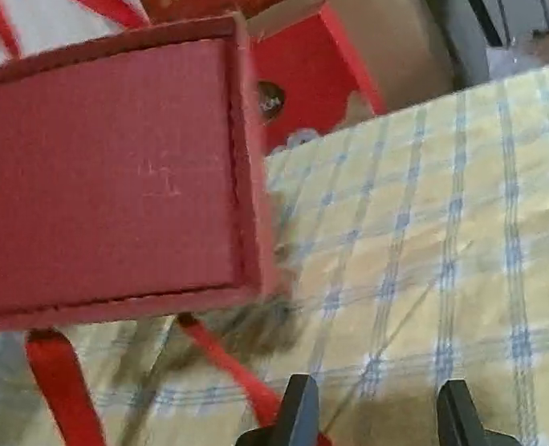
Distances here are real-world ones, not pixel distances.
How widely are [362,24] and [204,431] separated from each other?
24.34 inches

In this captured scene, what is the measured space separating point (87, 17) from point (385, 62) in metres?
0.442

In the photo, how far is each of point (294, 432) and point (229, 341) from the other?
162mm

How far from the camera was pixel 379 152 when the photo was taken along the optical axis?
1.063 ft

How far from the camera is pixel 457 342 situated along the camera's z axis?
17.1cm

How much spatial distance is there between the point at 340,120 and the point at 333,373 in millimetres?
542

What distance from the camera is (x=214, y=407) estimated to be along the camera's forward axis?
0.220 m

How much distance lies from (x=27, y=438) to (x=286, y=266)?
23.1 centimetres

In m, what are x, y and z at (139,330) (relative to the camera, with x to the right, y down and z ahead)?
(-0.093, 0.070, 0.318)

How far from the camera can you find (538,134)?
0.243 m

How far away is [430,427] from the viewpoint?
150 millimetres

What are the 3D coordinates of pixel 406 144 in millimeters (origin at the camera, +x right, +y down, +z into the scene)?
(85, -52, 313)

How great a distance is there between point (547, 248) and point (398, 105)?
1.953 feet

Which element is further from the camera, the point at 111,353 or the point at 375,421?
the point at 111,353

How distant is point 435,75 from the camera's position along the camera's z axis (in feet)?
2.298

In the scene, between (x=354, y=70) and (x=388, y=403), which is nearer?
(x=388, y=403)

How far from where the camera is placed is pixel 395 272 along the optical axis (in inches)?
8.72

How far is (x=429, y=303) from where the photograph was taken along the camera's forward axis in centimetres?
19.5

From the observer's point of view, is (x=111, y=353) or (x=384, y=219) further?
(x=111, y=353)

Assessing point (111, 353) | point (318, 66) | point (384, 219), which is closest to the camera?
point (384, 219)

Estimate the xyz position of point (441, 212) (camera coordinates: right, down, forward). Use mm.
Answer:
(83, -6, 237)

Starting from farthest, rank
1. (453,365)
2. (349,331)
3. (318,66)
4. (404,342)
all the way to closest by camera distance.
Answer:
(318,66)
(349,331)
(404,342)
(453,365)

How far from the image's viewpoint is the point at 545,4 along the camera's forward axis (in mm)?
876
